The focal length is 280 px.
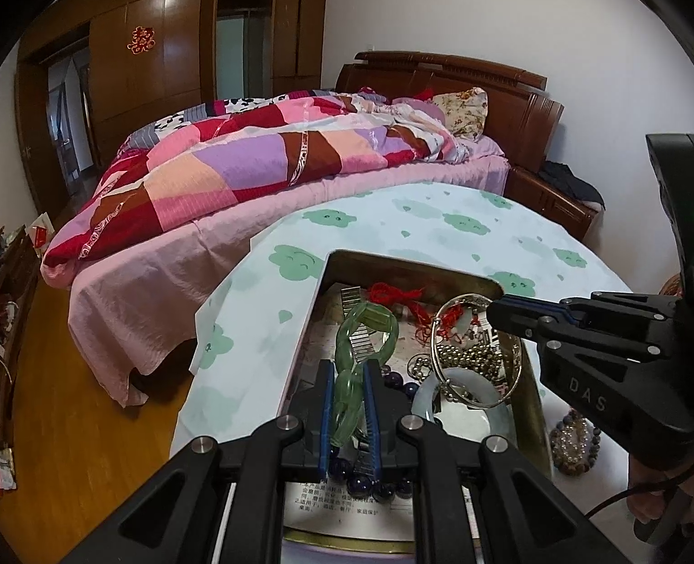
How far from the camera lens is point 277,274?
251 mm

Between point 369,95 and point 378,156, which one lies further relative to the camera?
point 369,95

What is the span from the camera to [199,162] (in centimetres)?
61.5

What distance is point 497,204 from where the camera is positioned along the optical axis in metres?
0.415

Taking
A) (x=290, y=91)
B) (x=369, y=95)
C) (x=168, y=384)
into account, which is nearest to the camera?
(x=168, y=384)

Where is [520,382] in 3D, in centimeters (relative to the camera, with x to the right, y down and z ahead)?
(11.8, 6.6, 15.3)

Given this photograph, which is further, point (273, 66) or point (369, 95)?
point (273, 66)

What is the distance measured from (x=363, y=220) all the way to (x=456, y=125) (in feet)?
4.462

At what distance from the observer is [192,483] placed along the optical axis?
0.045 meters

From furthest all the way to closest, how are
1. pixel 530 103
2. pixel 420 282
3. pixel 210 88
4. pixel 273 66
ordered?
pixel 273 66
pixel 210 88
pixel 530 103
pixel 420 282

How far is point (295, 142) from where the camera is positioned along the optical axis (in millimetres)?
755

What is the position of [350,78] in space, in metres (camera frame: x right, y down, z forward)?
(0.034, -1.924, 2.127)

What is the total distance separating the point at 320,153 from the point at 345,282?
2.215 ft

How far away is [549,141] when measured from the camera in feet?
3.598

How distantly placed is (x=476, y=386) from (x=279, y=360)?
0.452 ft

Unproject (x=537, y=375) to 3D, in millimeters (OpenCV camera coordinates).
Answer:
(142, 67, 164)

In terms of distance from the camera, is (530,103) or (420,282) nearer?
(420,282)

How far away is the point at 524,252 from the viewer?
326 millimetres

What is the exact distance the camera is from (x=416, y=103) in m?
1.283

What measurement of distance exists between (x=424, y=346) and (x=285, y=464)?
16.7 centimetres

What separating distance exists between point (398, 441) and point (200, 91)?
10.728ft

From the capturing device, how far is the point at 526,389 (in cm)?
14.3

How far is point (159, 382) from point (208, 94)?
8.851 ft
